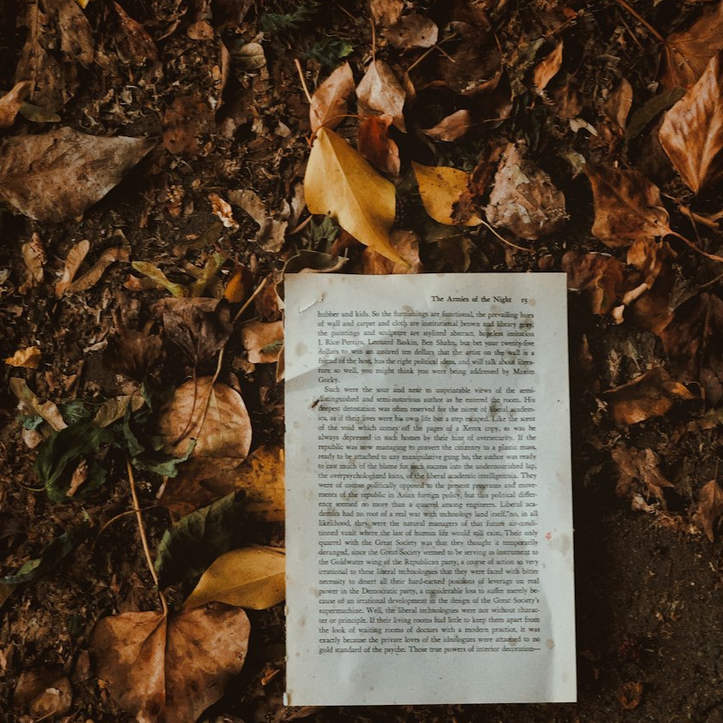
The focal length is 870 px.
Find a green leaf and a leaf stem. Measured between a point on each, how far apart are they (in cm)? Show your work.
Green leaf: pixel (200, 539), depth ≈ 36.0 cm
Leaf stem: pixel (140, 522), depth ≈ 36.6 cm
Gap across the image ≈ 2.7 cm
Depth gap = 36.6 − 36.0 = 0.6 cm
Straight-line distance = √(gap across the image² + depth gap²) = √(2.7² + 0.6²) = 2.8 cm
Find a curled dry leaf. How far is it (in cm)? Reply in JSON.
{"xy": [170, 664], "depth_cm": 36.0}
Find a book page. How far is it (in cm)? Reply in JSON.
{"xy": [427, 489], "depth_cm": 37.0}
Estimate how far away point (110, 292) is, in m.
0.372
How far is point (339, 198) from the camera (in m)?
0.358
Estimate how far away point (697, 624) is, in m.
0.367
